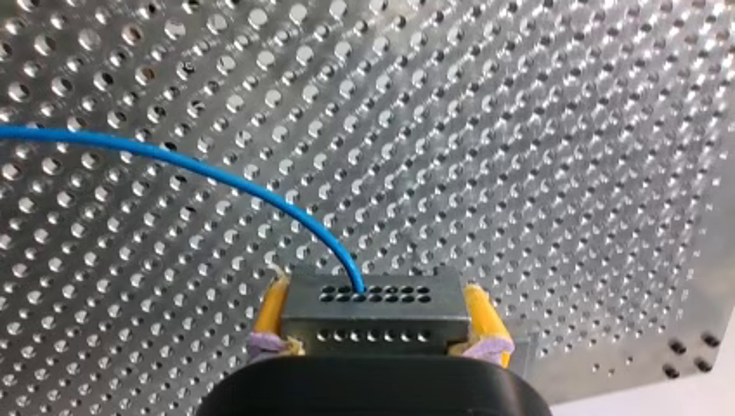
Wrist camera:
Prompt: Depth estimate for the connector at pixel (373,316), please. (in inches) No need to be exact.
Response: Looks like 4 in.

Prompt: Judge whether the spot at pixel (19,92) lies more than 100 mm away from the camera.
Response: Yes.

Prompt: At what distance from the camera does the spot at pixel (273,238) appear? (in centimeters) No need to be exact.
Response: It's about 31 cm away.

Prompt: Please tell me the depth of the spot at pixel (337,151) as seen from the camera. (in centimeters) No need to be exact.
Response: I'd estimate 29 cm.

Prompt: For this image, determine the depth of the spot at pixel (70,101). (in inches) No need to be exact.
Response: It's about 10 in away.

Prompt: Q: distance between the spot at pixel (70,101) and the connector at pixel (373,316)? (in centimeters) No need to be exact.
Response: Best guess: 23 cm.

